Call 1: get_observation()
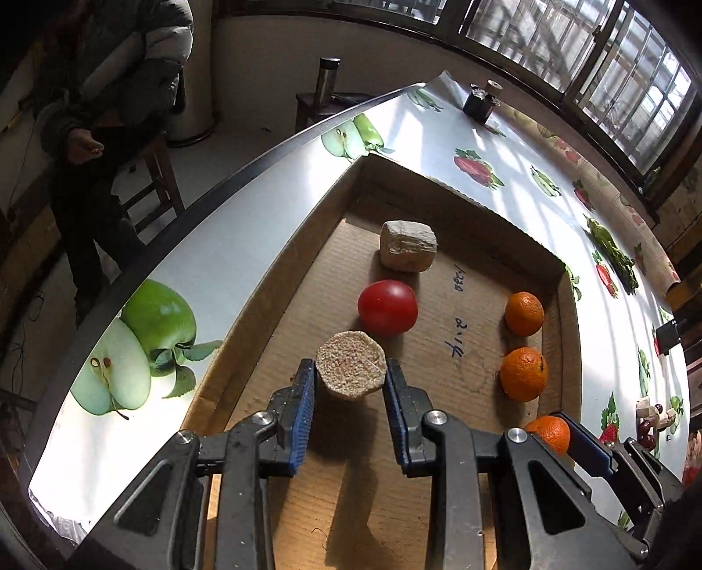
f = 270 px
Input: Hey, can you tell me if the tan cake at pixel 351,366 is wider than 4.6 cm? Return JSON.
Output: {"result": false}
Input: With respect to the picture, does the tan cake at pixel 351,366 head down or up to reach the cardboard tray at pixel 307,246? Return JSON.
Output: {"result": "up"}
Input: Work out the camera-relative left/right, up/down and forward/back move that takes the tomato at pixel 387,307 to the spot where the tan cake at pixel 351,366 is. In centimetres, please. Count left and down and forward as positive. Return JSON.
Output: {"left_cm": 2, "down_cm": 2, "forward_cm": -3}
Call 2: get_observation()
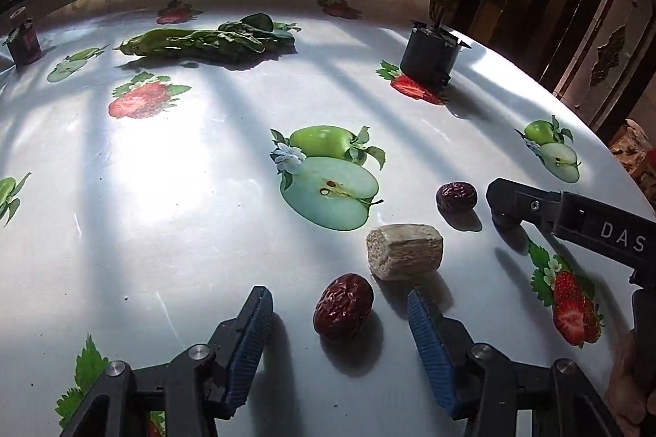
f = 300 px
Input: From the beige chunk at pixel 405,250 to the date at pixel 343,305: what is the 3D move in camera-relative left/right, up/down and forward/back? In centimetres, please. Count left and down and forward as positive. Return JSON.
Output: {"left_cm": 3, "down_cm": 2, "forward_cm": -1}
